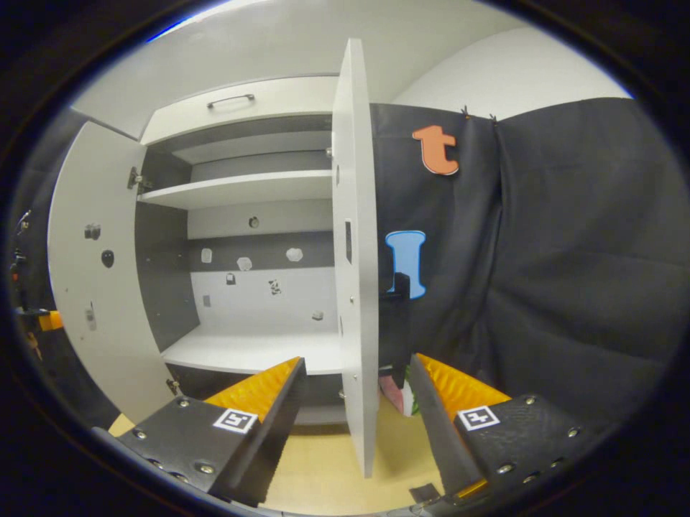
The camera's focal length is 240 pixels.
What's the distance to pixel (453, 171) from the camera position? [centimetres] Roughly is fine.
89 centimetres
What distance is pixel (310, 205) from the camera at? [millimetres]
704 millimetres
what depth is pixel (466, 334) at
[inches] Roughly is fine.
38 inches
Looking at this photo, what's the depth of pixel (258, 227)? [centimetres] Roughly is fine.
69 centimetres
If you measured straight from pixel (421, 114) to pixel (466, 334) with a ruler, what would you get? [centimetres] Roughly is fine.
125 centimetres
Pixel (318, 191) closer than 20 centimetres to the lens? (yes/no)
No
